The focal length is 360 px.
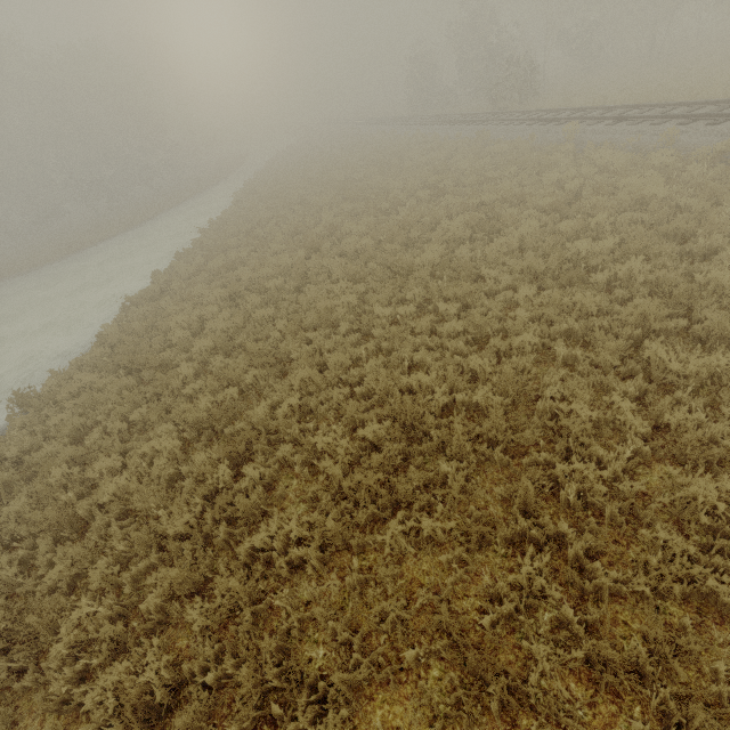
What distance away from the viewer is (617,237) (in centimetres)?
840

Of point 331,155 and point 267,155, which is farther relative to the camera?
point 267,155

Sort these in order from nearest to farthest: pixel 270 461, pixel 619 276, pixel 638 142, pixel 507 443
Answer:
pixel 507 443
pixel 270 461
pixel 619 276
pixel 638 142

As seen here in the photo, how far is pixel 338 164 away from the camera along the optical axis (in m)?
27.4

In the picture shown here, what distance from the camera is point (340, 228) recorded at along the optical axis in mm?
15508

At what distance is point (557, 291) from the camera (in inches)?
286

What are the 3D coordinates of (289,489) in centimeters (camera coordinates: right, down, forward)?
(-128, 211, 617)

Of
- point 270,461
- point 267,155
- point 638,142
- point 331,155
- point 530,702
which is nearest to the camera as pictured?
point 530,702

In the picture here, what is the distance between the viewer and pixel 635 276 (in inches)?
295

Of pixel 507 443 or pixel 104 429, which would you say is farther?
pixel 104 429

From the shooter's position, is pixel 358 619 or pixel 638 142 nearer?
pixel 358 619

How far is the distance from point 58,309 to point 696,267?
87.3ft

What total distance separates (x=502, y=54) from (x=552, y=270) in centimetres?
2974

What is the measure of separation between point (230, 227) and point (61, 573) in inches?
747

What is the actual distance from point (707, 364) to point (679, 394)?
1.76ft

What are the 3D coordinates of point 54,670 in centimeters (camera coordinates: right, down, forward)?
(-406, 399, 477)

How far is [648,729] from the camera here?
305 cm

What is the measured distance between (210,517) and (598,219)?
36.6ft

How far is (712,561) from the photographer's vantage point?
374 cm

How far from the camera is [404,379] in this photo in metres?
6.60
